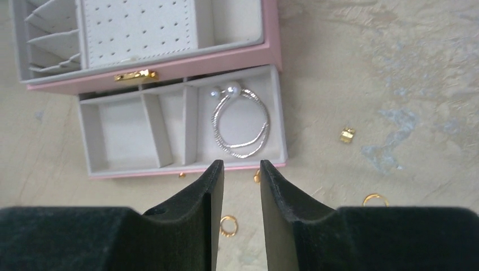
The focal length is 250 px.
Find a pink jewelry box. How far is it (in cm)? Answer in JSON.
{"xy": [145, 121], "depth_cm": 27.4}
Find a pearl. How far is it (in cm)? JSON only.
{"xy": [233, 87], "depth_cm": 23.1}
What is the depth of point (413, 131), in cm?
21.2
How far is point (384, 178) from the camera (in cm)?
22.0
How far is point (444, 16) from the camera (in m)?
0.202
